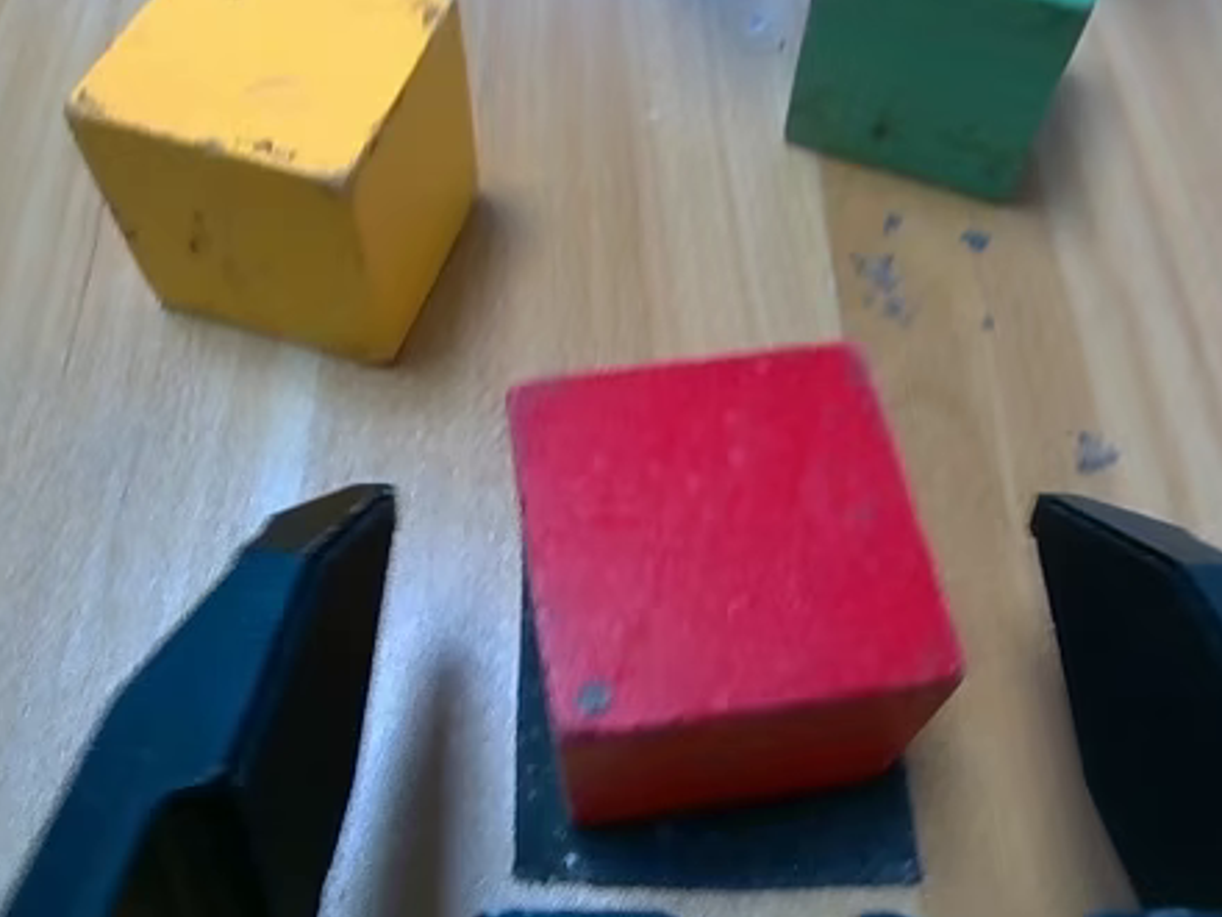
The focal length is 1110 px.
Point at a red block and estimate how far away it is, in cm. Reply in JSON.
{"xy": [723, 546], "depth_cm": 11.6}
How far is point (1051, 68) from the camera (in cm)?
17.1
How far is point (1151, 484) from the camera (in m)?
0.16
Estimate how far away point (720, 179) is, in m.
0.19
